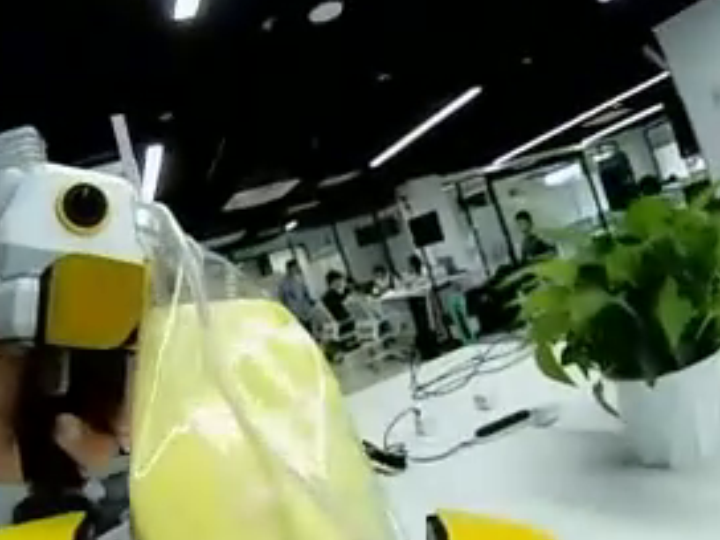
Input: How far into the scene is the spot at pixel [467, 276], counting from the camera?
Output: 547 centimetres or so.
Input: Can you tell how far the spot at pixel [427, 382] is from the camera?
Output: I'd estimate 152 centimetres.
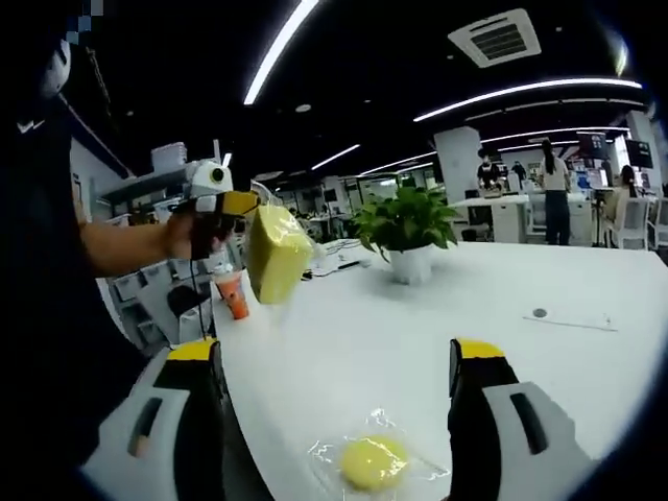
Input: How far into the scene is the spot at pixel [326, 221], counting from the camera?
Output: 570 centimetres or so.
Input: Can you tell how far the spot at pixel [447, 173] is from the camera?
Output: I'd estimate 467 centimetres.
